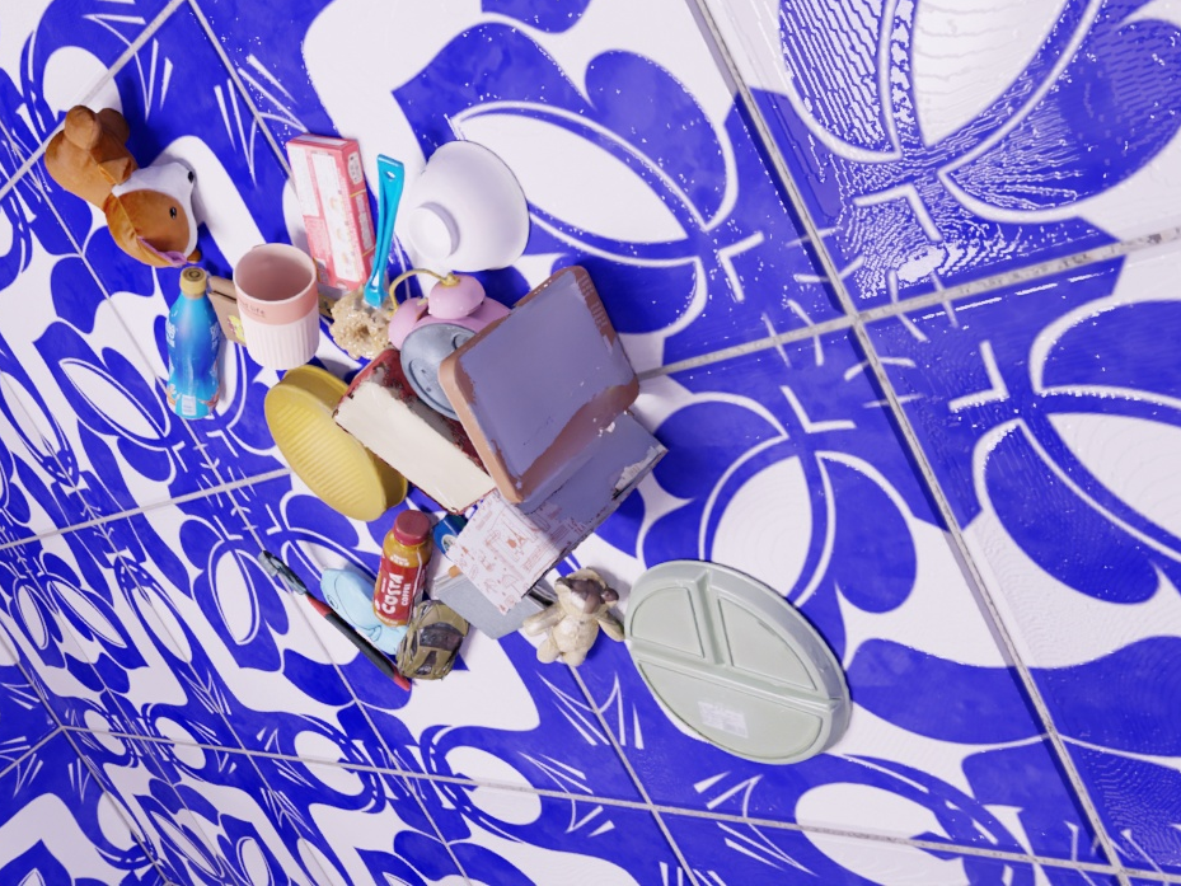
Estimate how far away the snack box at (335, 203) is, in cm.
113.1
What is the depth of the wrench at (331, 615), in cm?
151.2
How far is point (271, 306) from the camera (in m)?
1.17
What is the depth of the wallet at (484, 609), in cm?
127.0
